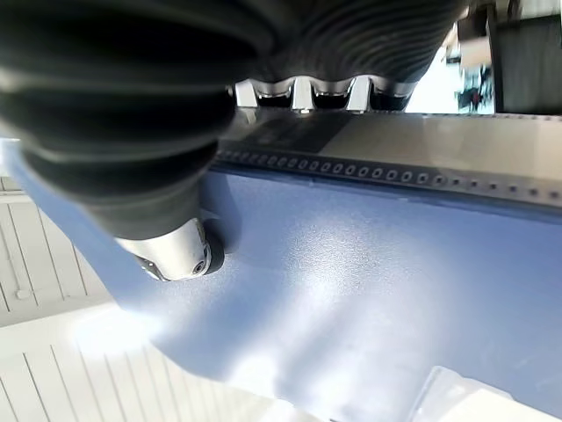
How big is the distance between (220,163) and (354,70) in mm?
52

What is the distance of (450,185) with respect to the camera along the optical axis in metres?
0.07

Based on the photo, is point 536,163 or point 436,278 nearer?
point 536,163

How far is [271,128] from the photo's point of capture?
103mm

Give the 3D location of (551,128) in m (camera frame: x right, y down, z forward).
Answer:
(0.079, -0.027, 0.075)

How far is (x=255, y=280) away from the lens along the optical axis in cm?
13.5

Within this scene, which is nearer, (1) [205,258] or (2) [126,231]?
(2) [126,231]

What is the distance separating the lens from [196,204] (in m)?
0.09

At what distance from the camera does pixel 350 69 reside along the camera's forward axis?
8.8cm

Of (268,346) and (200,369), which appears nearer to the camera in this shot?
(268,346)

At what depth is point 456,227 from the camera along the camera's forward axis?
0.242ft

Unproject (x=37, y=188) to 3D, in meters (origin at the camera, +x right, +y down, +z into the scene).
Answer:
(-0.127, -0.020, 0.153)

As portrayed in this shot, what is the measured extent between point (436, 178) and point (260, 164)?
0.05 metres

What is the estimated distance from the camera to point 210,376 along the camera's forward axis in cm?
24.8

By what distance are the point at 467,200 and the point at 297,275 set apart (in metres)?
0.07

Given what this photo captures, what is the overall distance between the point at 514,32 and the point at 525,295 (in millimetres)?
1403

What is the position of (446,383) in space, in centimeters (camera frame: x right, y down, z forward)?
(8.3, 7.3, 12.8)

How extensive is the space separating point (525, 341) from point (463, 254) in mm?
49

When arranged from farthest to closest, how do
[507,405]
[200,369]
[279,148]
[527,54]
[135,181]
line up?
1. [527,54]
2. [200,369]
3. [507,405]
4. [279,148]
5. [135,181]

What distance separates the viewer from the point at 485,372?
0.372ft

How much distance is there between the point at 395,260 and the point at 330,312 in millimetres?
47

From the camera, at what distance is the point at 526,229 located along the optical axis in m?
0.07

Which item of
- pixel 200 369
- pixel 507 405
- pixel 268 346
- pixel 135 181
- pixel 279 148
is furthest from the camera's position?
pixel 200 369
